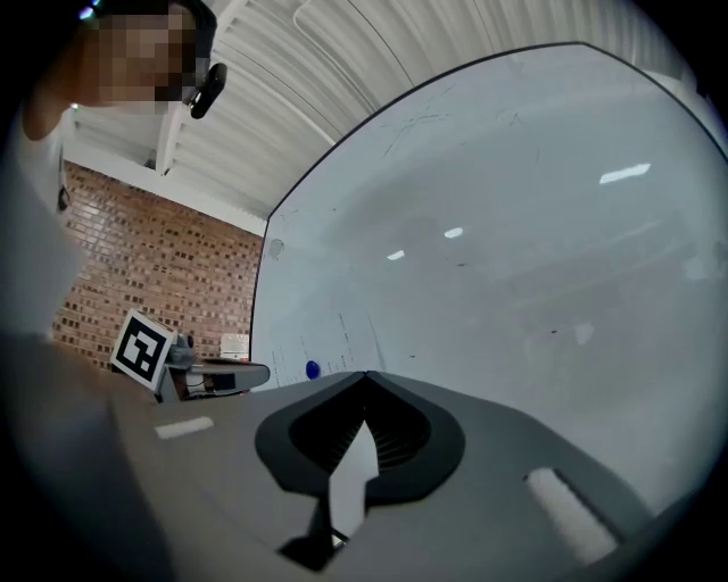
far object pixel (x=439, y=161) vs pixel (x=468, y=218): pixel (x=439, y=161)
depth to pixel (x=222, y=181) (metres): 1.297
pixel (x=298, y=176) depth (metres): 1.485
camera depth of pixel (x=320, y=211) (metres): 0.344
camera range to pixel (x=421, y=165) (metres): 0.202
